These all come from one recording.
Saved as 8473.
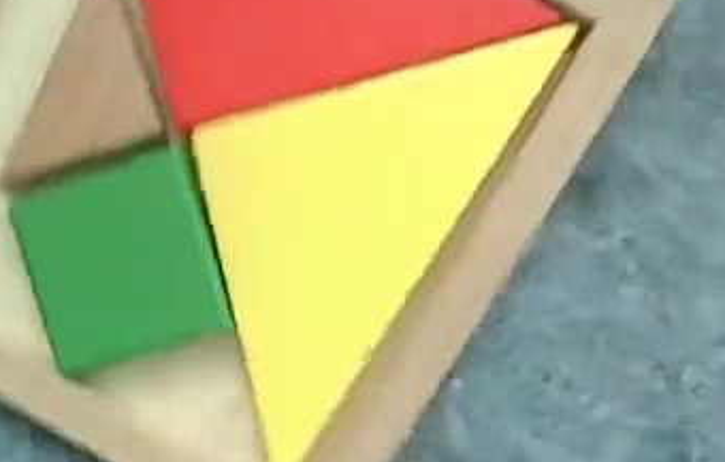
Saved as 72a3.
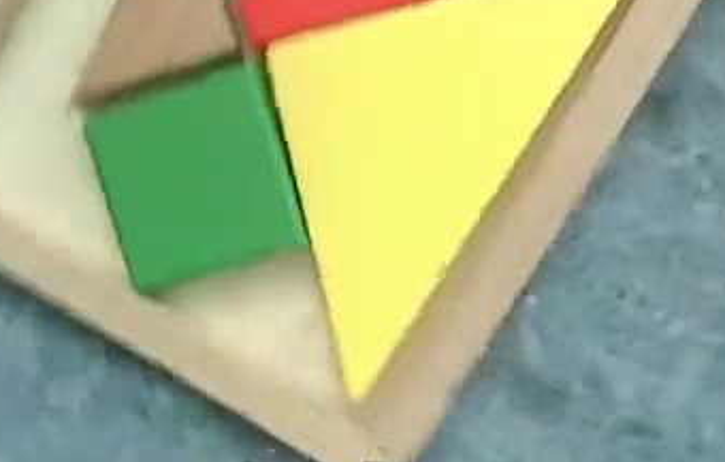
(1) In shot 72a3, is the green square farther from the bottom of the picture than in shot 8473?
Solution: yes
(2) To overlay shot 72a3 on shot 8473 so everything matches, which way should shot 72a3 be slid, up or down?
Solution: down
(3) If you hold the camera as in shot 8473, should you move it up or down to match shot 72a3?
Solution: down
